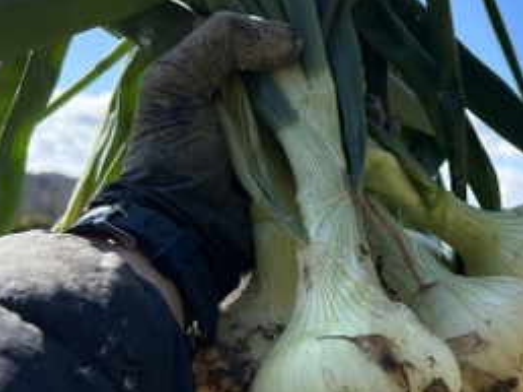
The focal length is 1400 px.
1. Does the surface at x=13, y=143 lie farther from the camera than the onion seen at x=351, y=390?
yes
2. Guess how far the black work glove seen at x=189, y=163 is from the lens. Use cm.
68.9 cm
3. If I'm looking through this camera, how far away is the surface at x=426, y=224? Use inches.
29.4 in
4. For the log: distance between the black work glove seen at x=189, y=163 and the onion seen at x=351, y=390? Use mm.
158 mm
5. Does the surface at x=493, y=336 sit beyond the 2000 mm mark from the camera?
no
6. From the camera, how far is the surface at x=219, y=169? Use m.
0.696 m
